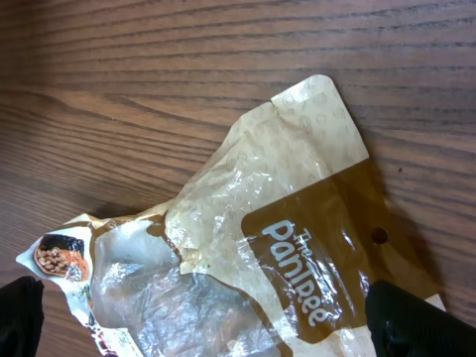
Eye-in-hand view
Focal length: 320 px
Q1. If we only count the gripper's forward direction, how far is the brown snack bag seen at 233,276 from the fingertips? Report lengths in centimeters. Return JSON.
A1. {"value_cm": 5.3}

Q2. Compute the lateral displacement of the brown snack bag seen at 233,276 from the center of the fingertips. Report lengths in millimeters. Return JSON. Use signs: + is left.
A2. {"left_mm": -10}

